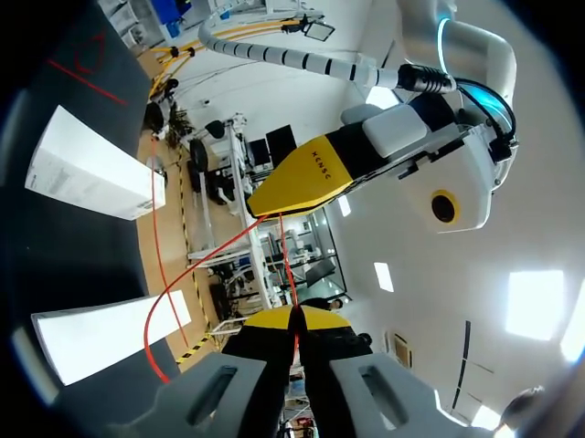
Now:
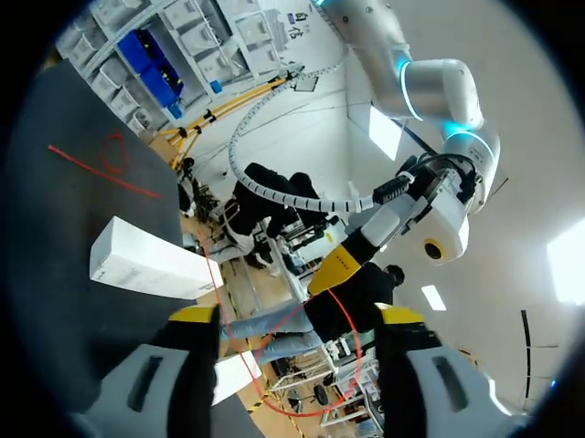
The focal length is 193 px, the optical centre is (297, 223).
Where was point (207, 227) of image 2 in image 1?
[176, 153]
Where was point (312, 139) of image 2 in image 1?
[306, 87]
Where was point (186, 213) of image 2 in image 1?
[157, 135]
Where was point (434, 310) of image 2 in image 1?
[381, 289]
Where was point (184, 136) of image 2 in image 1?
[174, 56]
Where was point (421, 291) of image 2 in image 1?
[373, 266]
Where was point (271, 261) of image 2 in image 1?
[232, 199]
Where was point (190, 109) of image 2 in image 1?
[190, 30]
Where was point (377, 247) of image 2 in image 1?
[383, 160]
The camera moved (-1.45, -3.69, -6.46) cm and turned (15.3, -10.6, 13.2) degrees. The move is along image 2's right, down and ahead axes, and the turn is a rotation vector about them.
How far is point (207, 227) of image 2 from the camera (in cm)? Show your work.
In image 1: (176, 153)
Lens distortion: too large to triangulate
Estimated depth ~ 231.1 cm
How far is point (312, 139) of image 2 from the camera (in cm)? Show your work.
In image 1: (306, 87)
Lens distortion: too large to triangulate
Estimated depth ~ 298.5 cm
